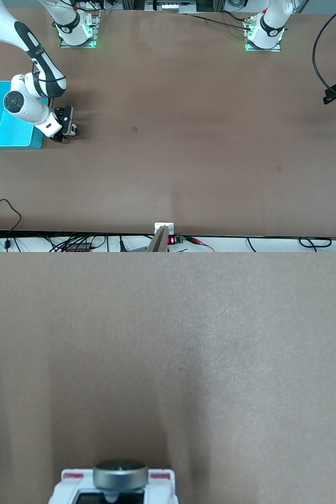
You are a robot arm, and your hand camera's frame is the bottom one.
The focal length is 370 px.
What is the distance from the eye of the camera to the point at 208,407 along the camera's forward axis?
0.168 m

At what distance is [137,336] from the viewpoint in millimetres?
167

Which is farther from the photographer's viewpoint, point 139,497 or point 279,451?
point 279,451

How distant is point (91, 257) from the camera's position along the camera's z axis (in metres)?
0.167

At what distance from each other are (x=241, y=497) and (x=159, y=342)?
0.081 m

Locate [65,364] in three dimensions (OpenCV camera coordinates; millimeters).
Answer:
(-47, -6, 166)

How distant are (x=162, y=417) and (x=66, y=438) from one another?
46mm

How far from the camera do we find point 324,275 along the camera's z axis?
0.170 m

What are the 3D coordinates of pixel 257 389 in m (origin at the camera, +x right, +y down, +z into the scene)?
(0.040, 0.006, 0.169)

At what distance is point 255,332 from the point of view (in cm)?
16.9

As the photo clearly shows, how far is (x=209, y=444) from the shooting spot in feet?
0.550

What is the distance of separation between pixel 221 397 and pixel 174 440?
0.029m

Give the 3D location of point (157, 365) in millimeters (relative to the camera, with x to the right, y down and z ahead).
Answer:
(-5, -6, 168)

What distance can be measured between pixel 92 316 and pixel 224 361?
63 mm

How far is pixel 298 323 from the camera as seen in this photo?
17.0 cm

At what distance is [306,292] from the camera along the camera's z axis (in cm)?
17.0

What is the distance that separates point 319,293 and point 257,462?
0.080 metres

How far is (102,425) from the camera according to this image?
0.546 feet

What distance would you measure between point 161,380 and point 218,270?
55 millimetres

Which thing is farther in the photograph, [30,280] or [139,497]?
[30,280]
